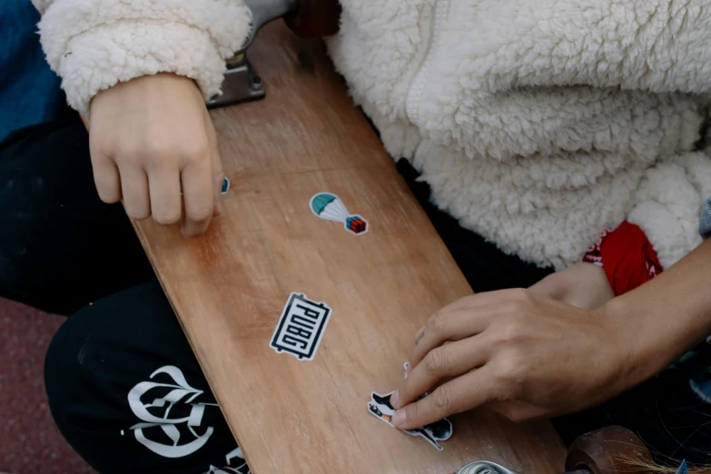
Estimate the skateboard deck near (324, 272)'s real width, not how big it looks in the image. Around 210 millimetres, I'd say.
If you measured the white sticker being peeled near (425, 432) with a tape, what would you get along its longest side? Around 64 millimetres, longest side.
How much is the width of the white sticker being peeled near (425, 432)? Best guess: 31 millimetres.
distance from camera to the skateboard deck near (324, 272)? I'd say 774 millimetres.
